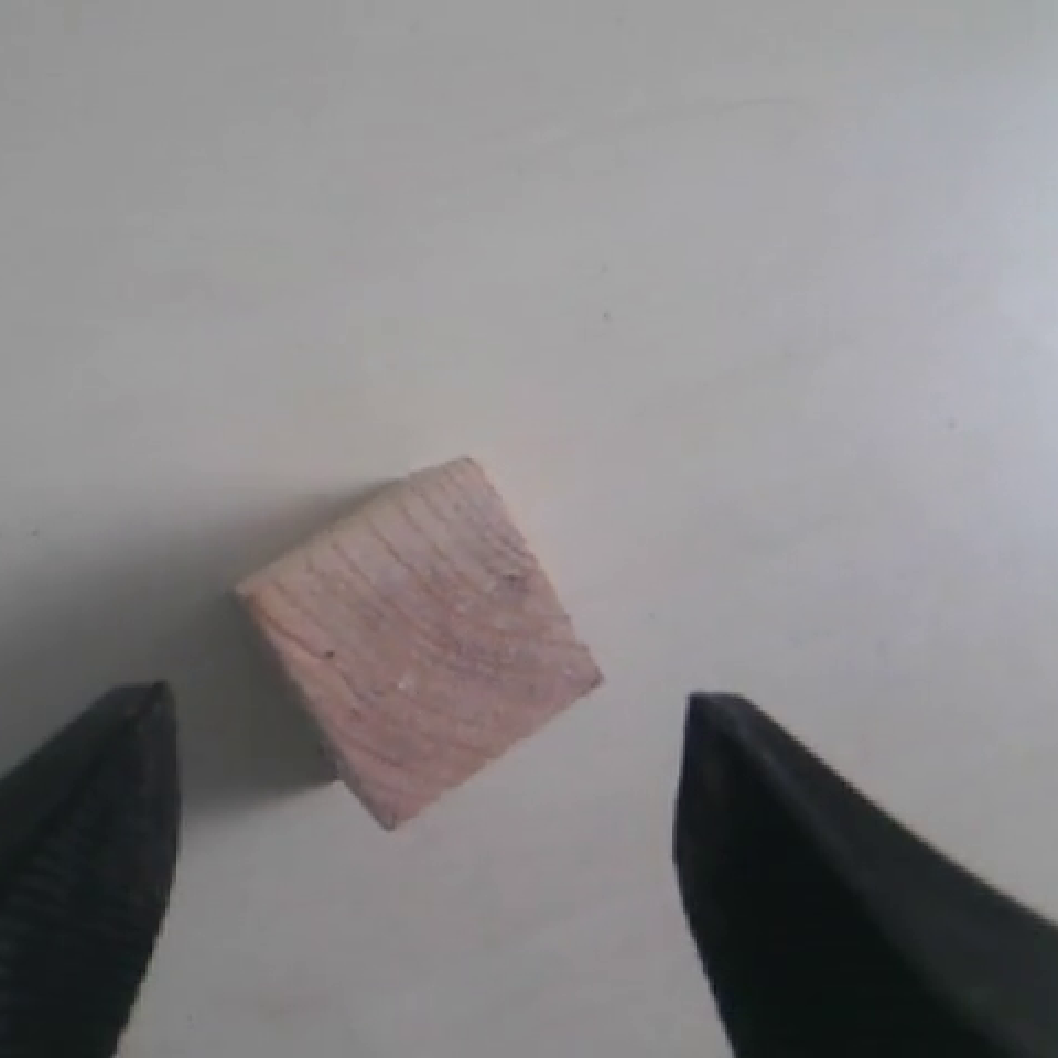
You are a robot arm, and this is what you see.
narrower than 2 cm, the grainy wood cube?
No.
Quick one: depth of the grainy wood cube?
15.2 cm.
